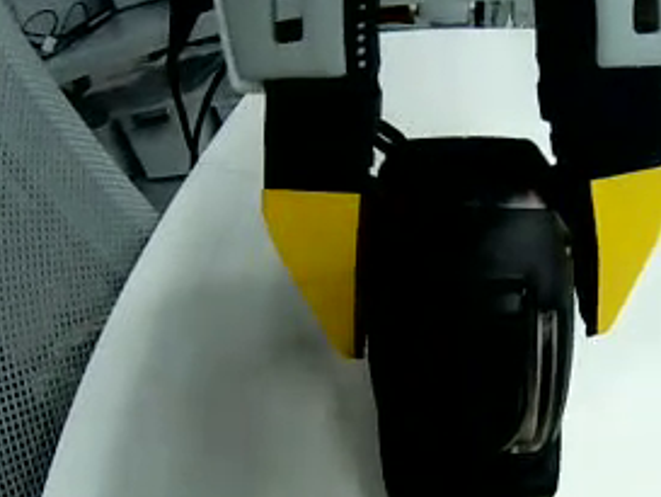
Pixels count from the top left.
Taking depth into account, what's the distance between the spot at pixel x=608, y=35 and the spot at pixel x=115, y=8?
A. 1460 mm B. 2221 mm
A
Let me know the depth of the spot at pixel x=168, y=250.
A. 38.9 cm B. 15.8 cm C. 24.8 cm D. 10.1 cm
C
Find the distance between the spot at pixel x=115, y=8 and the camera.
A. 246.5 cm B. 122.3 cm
B
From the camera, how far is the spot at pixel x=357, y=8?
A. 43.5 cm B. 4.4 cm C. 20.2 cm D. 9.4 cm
D
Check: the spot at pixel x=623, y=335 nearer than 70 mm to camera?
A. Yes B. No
B
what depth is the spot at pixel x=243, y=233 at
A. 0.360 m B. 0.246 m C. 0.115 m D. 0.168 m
B
